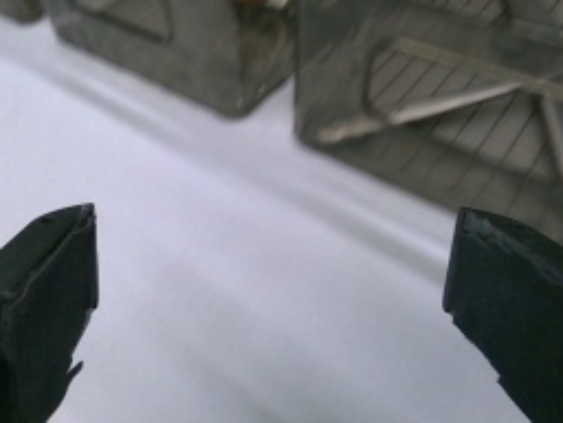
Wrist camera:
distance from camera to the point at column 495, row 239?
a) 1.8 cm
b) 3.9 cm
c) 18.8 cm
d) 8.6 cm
d) 8.6 cm
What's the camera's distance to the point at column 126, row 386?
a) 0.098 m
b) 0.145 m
b) 0.145 m
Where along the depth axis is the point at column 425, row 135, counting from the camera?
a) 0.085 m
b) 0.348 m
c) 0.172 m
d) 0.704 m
c) 0.172 m
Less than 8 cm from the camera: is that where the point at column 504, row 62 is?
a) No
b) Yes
a) No
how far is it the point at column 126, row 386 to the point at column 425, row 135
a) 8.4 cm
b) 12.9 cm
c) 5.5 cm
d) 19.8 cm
b) 12.9 cm
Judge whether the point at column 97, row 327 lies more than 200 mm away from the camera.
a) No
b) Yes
a) No
